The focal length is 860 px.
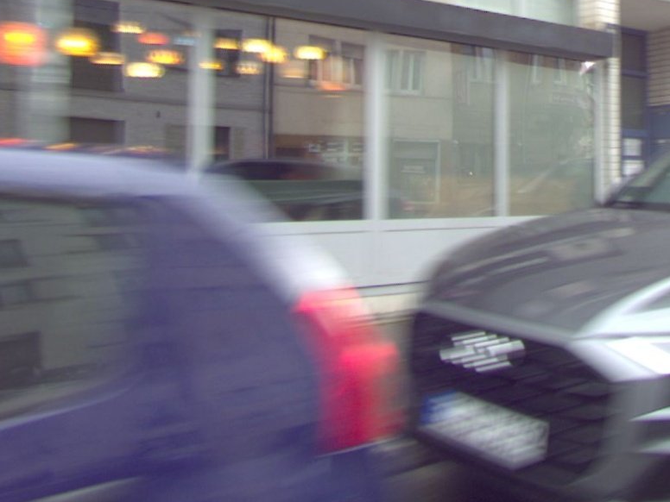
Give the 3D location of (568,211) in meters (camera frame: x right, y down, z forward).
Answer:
(1.09, -0.17, 3.89)

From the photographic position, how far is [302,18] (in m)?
7.18

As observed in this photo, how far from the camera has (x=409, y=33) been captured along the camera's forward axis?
7.61m

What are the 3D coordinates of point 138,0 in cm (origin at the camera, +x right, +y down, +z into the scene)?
(-147, -184, 669)

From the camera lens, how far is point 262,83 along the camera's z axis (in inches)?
354

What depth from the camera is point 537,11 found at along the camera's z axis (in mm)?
8509

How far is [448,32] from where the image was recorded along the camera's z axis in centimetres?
763

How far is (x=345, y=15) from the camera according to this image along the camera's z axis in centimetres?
703

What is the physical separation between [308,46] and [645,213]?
414cm

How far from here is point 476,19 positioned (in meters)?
7.46

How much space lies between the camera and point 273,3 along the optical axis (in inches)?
263

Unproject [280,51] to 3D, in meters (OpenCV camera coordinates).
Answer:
(-0.43, -1.54, 6.92)

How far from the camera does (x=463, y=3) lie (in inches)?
318
